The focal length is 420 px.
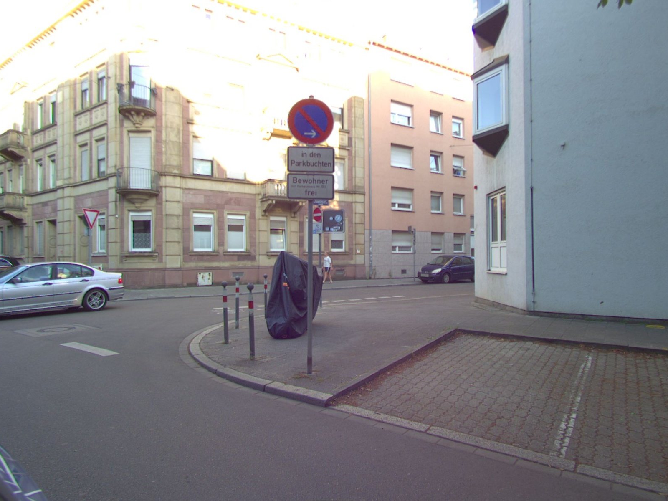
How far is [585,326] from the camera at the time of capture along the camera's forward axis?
25.8ft

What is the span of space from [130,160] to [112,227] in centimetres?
308

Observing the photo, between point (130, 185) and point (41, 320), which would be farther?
point (130, 185)

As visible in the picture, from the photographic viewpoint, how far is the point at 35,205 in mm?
24203

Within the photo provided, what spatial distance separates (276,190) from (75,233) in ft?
34.8

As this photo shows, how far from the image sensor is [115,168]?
62.0 feet

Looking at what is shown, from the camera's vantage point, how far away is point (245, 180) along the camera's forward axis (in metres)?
21.3

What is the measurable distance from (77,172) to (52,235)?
4.82 metres

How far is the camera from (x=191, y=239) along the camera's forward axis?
64.6 feet

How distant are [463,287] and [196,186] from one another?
46.0 ft

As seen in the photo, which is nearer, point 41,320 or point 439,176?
point 41,320

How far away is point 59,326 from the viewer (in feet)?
30.3

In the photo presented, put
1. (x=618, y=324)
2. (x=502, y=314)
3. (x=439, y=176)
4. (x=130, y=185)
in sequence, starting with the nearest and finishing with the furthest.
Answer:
(x=618, y=324)
(x=502, y=314)
(x=130, y=185)
(x=439, y=176)

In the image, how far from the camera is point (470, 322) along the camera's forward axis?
27.4 feet

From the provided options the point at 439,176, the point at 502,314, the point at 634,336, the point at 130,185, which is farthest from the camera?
the point at 439,176

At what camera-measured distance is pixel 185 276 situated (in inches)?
763

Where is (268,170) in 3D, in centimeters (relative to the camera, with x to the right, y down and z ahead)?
(-342, -405, 2178)

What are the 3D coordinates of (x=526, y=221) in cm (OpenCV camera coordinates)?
(427, -61, 929)

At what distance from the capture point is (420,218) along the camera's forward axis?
27.7 m

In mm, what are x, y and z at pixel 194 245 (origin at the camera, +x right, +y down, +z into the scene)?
(-6734, -229, 20007)

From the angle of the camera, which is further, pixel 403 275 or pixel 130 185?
pixel 403 275

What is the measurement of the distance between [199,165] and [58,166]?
861 centimetres

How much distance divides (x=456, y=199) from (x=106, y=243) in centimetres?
2299
